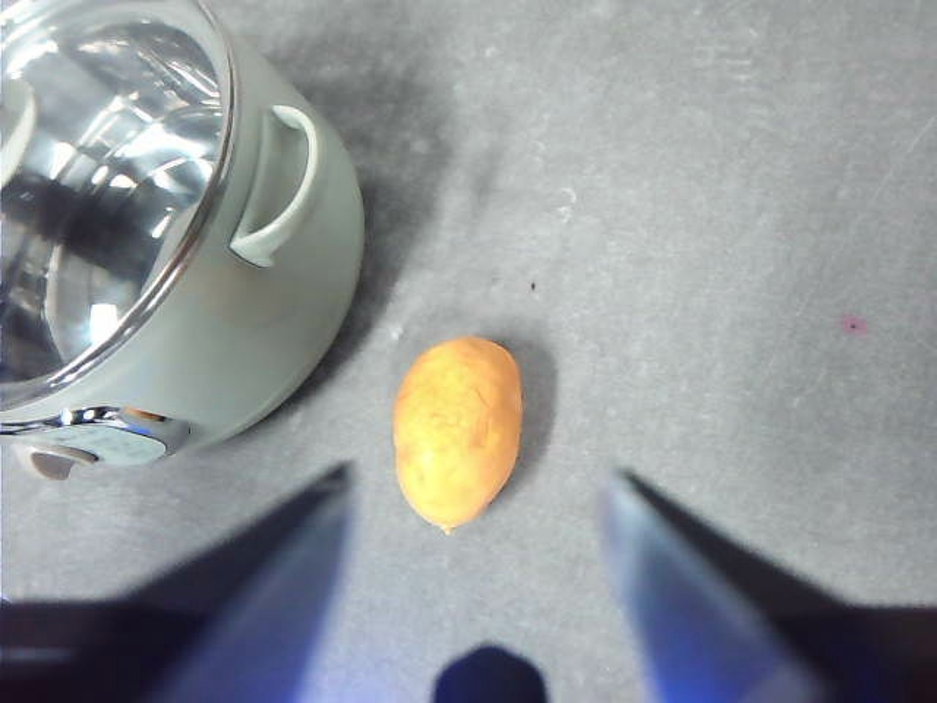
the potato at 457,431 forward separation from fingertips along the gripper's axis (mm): 152
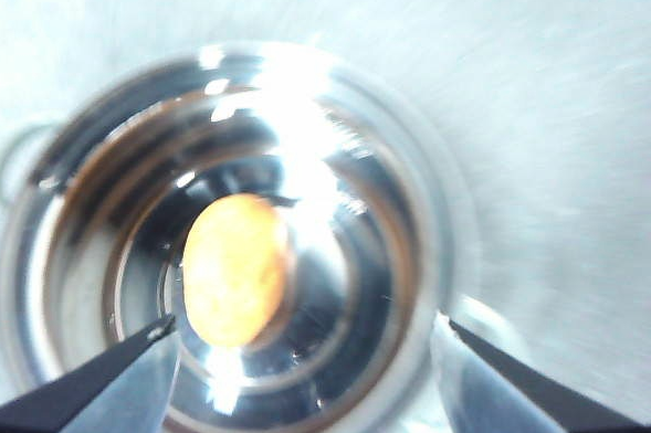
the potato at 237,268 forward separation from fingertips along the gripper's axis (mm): 126
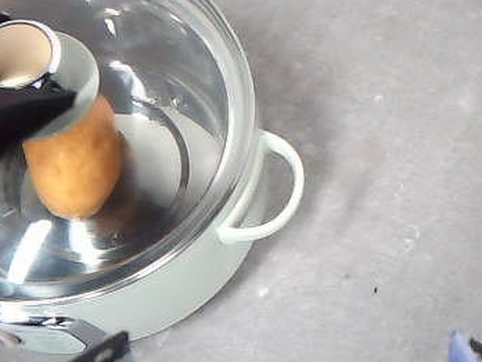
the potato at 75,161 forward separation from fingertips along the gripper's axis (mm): 267
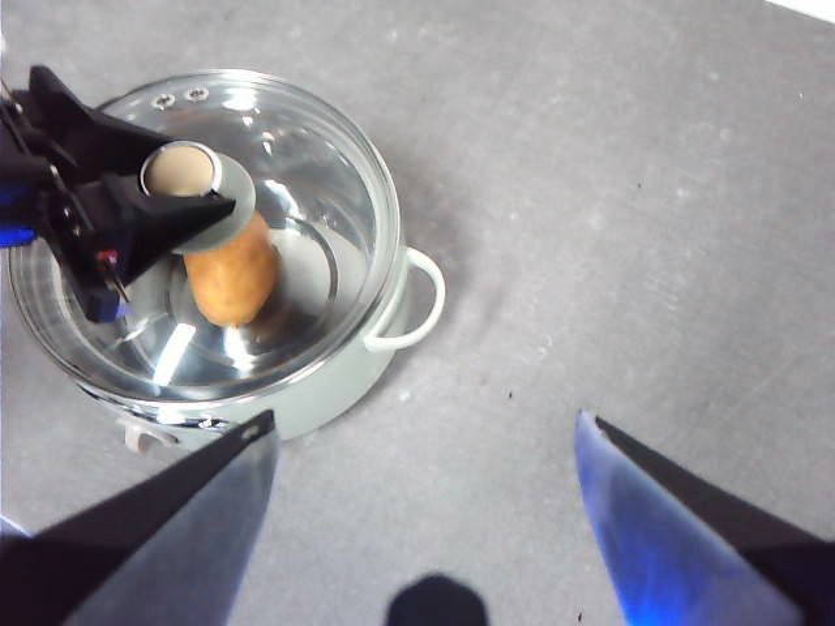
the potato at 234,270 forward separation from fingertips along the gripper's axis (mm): 267
